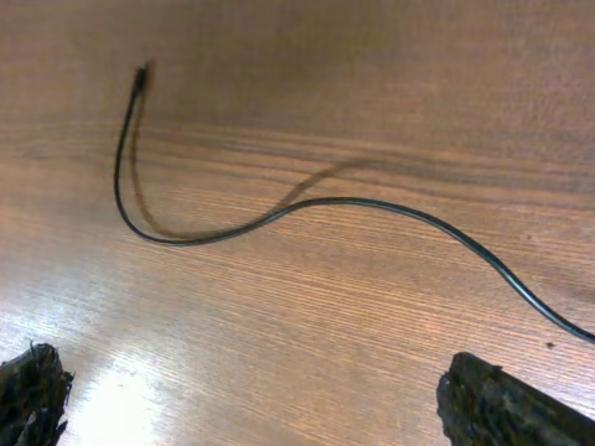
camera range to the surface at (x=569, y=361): 24.0 centimetres.
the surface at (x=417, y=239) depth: 26.6 centimetres.
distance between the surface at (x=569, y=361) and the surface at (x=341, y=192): 16.2 centimetres.
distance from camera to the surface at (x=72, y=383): 35.6 centimetres.
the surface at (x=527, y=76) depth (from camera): 25.0 centimetres.
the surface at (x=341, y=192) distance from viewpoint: 28.2 centimetres.
